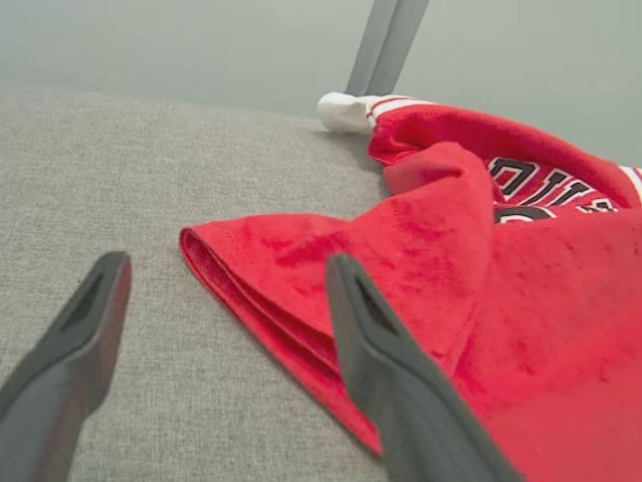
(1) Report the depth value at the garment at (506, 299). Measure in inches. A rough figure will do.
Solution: 9 inches
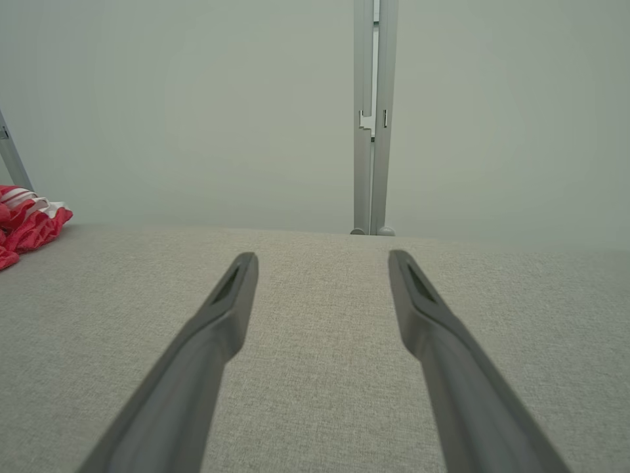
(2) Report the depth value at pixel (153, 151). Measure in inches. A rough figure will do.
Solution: 32 inches
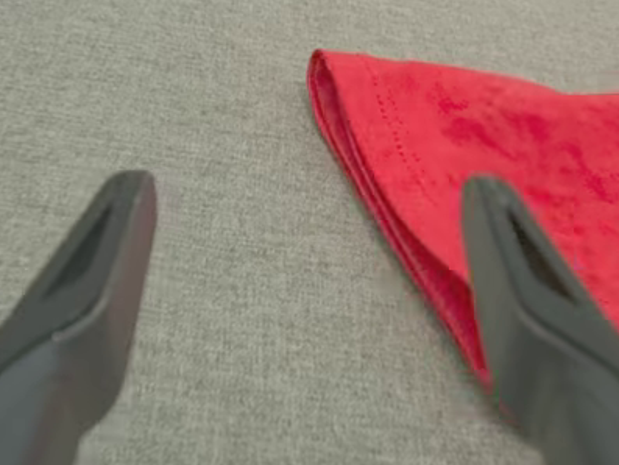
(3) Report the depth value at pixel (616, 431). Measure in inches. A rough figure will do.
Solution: 3 inches
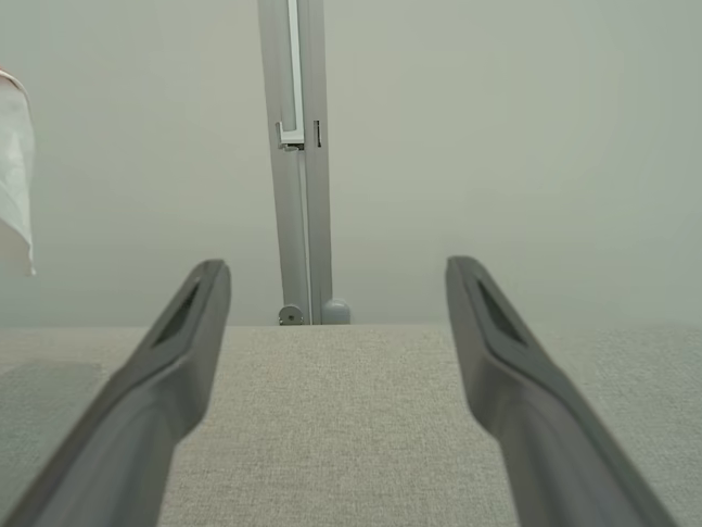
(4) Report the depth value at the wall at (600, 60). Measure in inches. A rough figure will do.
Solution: 26 inches
